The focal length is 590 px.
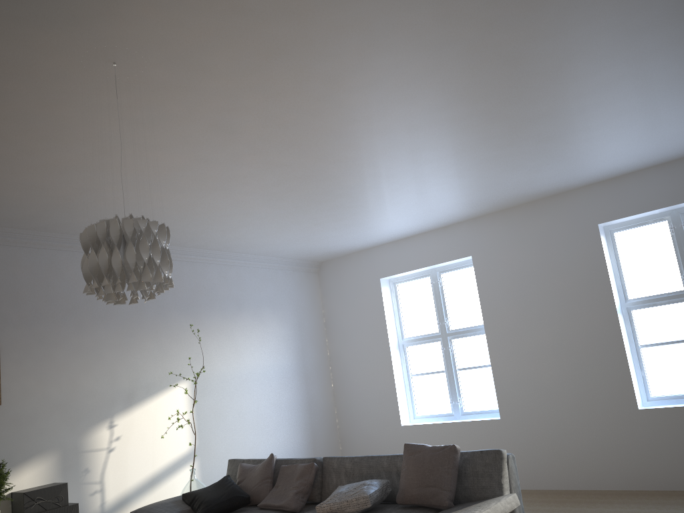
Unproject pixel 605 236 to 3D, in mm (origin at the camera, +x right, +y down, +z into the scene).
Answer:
(2538, -280, 5705)

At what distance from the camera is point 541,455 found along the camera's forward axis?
576 centimetres

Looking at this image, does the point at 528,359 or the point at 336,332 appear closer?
the point at 528,359

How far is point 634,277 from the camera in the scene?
5.59 metres

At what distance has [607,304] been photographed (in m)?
5.48

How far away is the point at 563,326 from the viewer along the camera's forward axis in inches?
225

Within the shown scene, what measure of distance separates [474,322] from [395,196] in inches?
83.7

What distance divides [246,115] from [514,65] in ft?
4.76

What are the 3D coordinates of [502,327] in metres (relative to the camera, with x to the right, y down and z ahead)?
(1.65, 0.63, 6.08)

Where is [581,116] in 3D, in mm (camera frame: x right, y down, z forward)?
(1586, -989, 3922)

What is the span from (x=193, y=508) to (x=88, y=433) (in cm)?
115

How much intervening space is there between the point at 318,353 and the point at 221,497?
119 inches

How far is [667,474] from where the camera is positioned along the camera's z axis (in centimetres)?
509

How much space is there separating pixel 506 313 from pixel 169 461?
3558 millimetres

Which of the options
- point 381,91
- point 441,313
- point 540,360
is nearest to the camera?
point 381,91

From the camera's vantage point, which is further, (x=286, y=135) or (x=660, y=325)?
(x=660, y=325)

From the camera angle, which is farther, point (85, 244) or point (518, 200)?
point (518, 200)

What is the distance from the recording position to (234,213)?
5.02 meters

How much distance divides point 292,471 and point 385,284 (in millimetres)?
3031

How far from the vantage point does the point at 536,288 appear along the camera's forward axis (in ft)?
19.3

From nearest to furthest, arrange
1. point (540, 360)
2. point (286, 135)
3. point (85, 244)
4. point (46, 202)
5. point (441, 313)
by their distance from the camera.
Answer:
1. point (85, 244)
2. point (286, 135)
3. point (46, 202)
4. point (540, 360)
5. point (441, 313)

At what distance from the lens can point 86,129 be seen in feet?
10.4

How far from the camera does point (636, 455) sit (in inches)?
207
